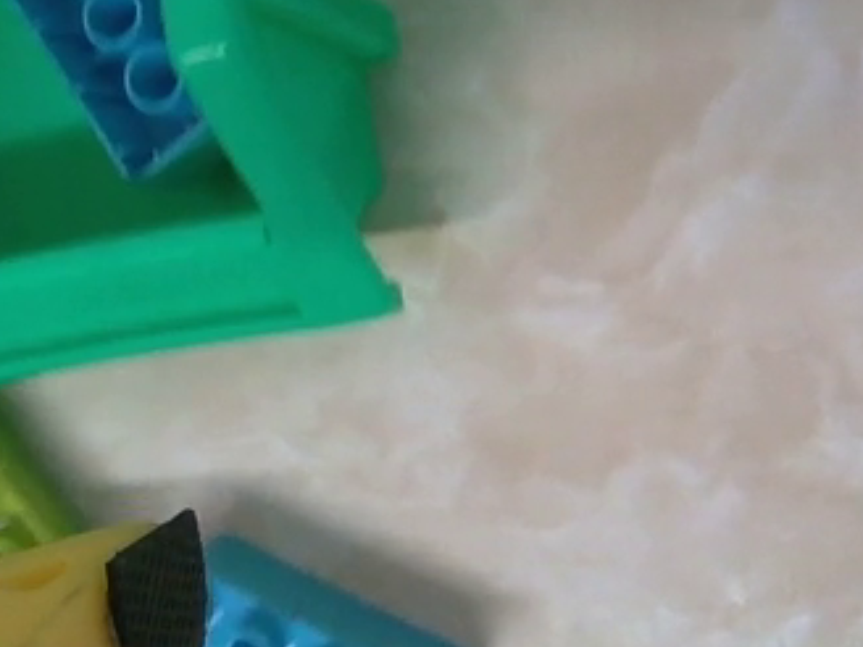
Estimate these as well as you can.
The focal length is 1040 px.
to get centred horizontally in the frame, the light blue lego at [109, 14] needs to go right.
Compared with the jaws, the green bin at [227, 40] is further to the left in the image.
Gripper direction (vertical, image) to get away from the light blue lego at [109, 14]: down.
